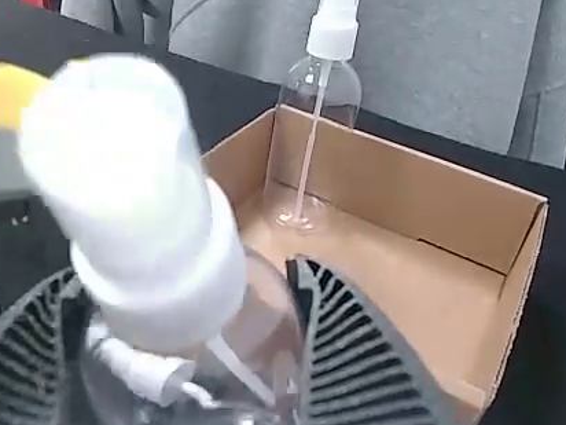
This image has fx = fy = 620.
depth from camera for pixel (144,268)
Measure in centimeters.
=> Somewhere near 8.4 centimeters.
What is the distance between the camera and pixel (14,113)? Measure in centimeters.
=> That's 8.2 centimeters.
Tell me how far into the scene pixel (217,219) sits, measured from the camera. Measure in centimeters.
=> It's about 9.4 centimeters away.
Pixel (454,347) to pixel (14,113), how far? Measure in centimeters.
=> Around 26.1 centimeters.
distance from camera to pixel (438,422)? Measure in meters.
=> Around 0.092 meters.
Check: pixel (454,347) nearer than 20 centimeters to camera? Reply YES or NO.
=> NO
